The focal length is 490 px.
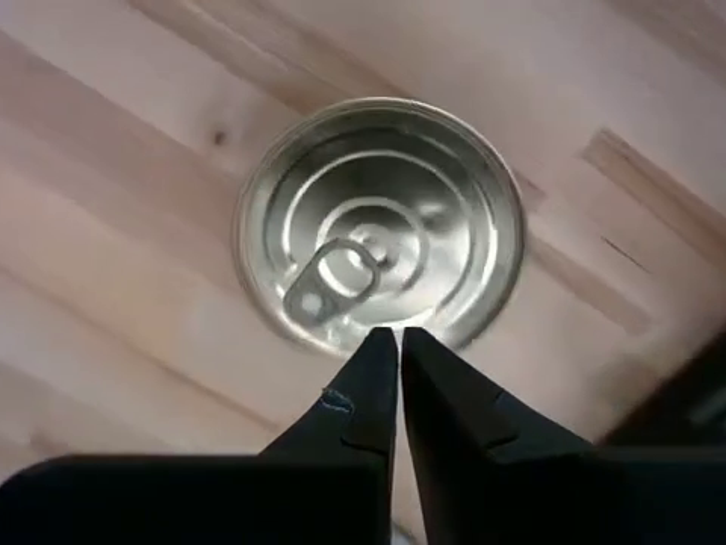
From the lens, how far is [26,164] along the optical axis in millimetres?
180

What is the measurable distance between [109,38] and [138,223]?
6.4 cm

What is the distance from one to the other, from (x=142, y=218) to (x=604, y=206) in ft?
0.554

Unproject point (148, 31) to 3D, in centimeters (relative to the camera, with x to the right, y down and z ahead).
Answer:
(-7.0, -7.9, 16.0)

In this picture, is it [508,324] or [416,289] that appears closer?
[416,289]

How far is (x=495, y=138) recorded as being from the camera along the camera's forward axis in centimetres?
16.7

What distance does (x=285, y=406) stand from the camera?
217 millimetres

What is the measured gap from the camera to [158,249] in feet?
0.625

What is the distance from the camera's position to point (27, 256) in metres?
0.195

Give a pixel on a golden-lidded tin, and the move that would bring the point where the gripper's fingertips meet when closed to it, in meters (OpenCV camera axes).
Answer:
(381, 223), offset (-0.004, -0.035, 0.058)

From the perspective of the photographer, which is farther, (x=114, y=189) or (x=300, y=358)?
(x=300, y=358)

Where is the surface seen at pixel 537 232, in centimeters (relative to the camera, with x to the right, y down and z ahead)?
(6.3, -1.5, 17.9)

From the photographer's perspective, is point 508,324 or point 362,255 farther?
point 508,324

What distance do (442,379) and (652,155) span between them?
5.26 inches

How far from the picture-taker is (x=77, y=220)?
0.188 m

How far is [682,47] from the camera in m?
0.152

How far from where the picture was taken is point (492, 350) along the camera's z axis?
7.86 inches

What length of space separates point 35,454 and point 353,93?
0.228 m
